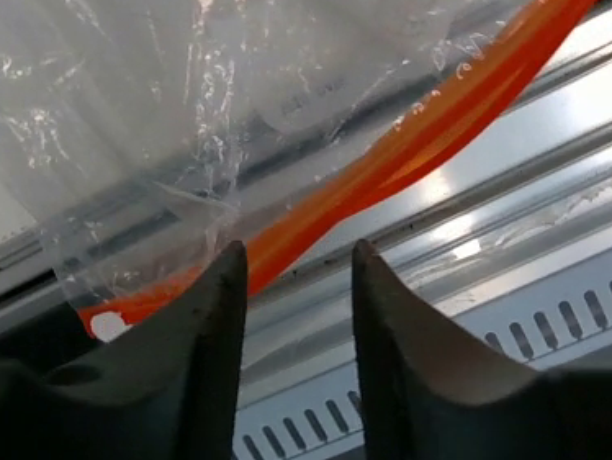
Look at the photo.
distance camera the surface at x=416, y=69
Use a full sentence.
The distance from the camera to the surface at x=416, y=69 is 238 millimetres.
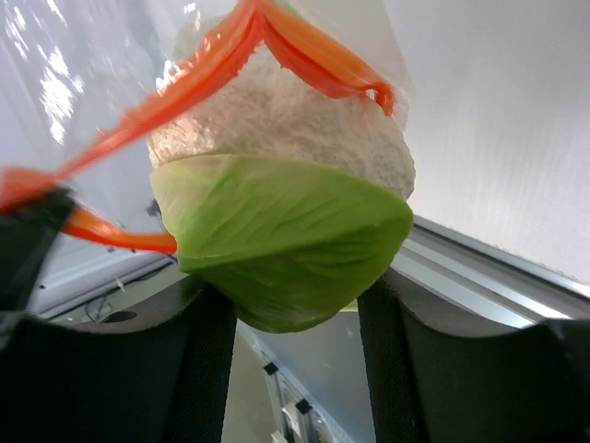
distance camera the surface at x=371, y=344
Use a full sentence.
The distance from the camera to the surface at x=371, y=344 is 104 millimetres.
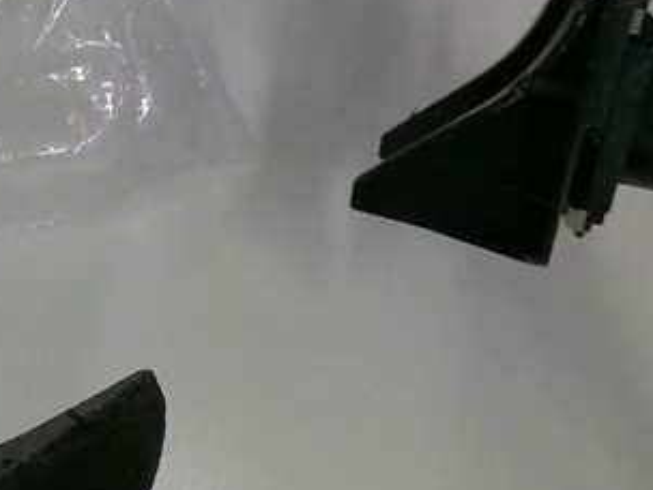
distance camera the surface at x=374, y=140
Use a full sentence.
The distance from the camera to the surface at x=374, y=140 is 473 millimetres.
